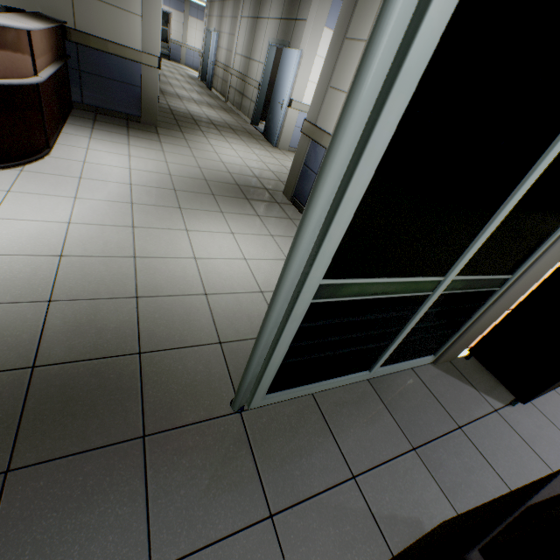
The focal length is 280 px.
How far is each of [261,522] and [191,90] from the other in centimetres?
1327

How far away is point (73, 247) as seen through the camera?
2.26m

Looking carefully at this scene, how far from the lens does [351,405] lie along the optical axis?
1.87 m

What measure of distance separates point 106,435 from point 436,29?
1.91m

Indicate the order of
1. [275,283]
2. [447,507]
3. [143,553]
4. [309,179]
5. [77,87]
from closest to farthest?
[143,553] < [447,507] < [275,283] < [309,179] < [77,87]

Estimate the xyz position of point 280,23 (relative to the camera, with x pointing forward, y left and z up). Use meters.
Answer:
(7.16, -0.01, 6.57)

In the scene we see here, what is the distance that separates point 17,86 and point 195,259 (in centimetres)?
243

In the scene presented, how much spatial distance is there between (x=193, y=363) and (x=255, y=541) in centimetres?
93

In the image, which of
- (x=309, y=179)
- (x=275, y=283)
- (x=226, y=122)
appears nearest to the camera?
(x=275, y=283)

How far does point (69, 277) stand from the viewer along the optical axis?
2002mm

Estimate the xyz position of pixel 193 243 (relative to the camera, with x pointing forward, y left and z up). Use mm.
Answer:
(2797, 861, 363)

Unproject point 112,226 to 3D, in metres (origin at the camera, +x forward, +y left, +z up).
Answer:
(2.62, 1.57, 0.50)

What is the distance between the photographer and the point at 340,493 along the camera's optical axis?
1435 mm

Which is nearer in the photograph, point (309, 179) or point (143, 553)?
point (143, 553)

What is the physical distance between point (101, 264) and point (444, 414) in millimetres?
2822

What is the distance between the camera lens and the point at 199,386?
5.44 ft

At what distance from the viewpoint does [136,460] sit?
1292 millimetres

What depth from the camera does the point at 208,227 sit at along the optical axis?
312cm

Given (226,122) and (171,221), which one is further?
(226,122)

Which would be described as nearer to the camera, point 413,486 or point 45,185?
point 413,486

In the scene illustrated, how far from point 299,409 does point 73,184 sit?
3.22m

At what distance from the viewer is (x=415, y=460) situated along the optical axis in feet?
5.57

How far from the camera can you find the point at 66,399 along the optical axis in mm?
1401
